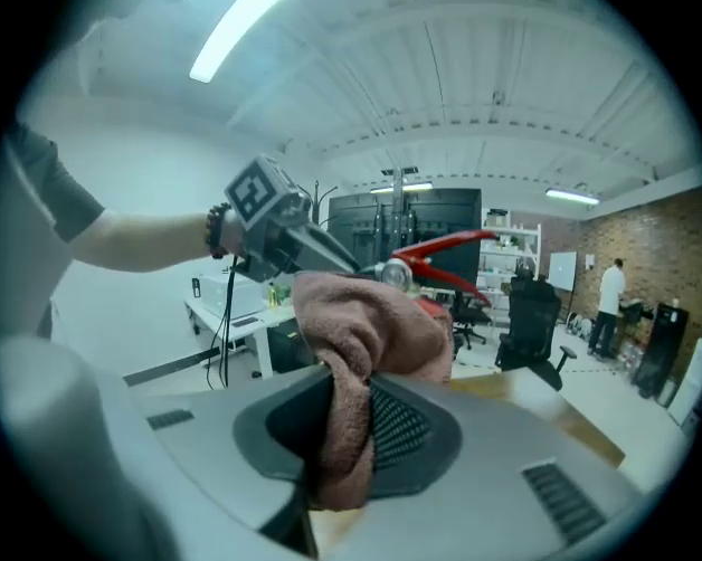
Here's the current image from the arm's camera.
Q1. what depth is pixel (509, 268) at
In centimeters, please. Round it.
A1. It's roughly 286 centimeters from the lens.

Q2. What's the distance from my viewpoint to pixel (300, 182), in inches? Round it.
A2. Pixel (300, 182) sits about 89 inches away.

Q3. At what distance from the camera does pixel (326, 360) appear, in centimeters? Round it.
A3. The camera is 10 centimeters from pixel (326, 360).

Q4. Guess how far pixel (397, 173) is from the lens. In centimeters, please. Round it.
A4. Approximately 103 centimeters.

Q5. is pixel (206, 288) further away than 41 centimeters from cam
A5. yes

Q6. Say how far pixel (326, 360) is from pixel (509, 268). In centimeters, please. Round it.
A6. I'd say 443 centimeters.

